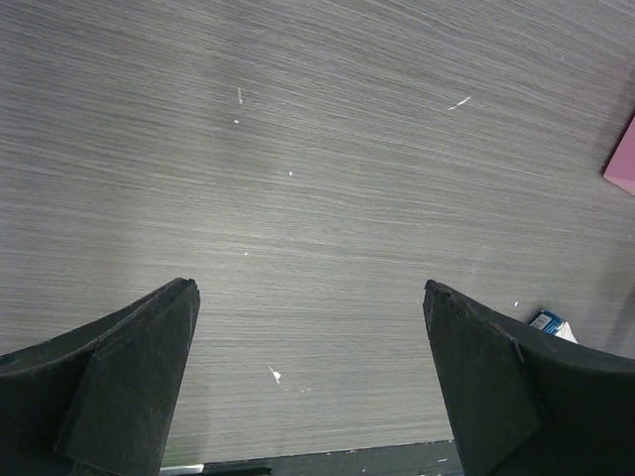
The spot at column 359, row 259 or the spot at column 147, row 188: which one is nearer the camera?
the spot at column 147, row 188
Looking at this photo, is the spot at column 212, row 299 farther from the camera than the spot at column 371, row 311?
no
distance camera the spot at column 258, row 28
26.2 centimeters
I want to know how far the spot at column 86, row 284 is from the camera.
28.0 centimeters
